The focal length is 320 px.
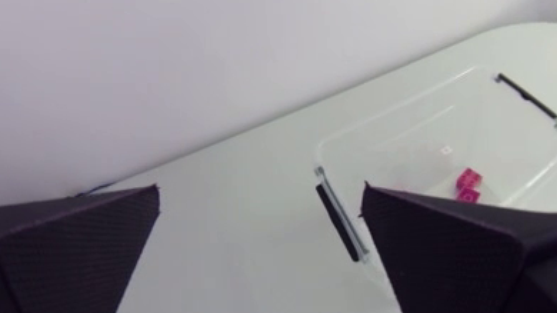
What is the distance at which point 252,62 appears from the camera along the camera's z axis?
1.992 feet

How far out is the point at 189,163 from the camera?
2.269 feet

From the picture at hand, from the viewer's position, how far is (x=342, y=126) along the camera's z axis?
63.6 cm

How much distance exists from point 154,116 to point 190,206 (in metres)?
0.20

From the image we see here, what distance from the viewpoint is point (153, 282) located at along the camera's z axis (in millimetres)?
503

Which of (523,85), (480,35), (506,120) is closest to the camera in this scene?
(506,120)

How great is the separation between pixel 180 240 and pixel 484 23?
91.7cm

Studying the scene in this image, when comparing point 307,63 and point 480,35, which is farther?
point 480,35

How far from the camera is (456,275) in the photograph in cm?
6.1

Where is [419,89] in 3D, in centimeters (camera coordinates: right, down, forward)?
(30.6, -13.6, 64.3)

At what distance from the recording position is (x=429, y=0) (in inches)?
24.36

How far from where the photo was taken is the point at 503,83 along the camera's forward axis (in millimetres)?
344

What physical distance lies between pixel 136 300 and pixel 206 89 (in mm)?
423

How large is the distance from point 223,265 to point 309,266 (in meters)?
0.14

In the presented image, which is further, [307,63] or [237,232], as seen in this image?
[307,63]

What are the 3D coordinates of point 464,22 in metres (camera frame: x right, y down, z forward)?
(0.493, -0.328, 0.688)

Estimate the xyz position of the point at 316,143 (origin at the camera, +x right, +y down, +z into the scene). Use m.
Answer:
(0.074, -0.024, 0.628)

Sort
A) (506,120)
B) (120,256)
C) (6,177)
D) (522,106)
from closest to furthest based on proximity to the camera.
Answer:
(120,256) < (522,106) < (506,120) < (6,177)

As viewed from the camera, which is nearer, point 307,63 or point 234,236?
point 234,236

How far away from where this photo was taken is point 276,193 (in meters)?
0.57

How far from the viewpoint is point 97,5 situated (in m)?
0.44

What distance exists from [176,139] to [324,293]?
446mm

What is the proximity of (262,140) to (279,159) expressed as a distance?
71mm
